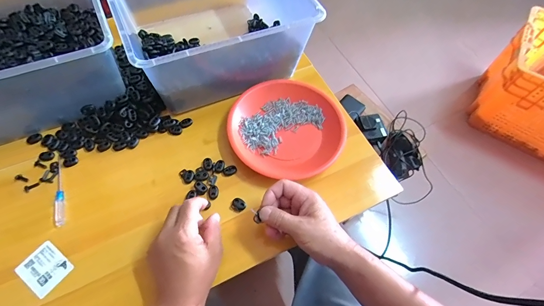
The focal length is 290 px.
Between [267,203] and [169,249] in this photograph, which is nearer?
[169,249]

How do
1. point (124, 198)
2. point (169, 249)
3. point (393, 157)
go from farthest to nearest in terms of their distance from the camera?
1. point (393, 157)
2. point (124, 198)
3. point (169, 249)

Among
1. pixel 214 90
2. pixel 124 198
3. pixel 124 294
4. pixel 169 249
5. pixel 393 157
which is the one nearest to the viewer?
pixel 169 249

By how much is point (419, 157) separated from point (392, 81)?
98.1 cm

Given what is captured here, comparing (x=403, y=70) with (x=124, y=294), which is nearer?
(x=124, y=294)

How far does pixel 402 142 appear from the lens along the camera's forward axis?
76.4 centimetres

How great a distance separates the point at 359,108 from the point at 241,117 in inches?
19.61

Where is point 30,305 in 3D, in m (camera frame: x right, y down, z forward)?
(-0.303, 0.191, 0.362)

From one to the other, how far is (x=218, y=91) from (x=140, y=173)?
188 mm

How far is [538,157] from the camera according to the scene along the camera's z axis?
1157 mm

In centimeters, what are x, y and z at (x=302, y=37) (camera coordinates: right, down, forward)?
(5.3, -20.3, 51.0)

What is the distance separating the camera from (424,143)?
1261mm

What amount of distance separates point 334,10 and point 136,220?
179.4 centimetres

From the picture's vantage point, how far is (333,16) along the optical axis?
182.4 centimetres

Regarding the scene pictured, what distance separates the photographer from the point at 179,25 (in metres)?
0.614

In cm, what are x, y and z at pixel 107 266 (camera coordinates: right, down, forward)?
(-22.6, 15.6, 39.8)

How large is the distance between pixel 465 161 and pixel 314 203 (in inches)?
43.12

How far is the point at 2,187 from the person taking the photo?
43.1 cm

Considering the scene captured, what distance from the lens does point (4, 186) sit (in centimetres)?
43.2

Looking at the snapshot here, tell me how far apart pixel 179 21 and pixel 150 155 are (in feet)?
1.050

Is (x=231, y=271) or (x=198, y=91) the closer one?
(x=231, y=271)

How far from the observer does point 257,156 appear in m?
0.474

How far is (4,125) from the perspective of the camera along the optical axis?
17.92 inches
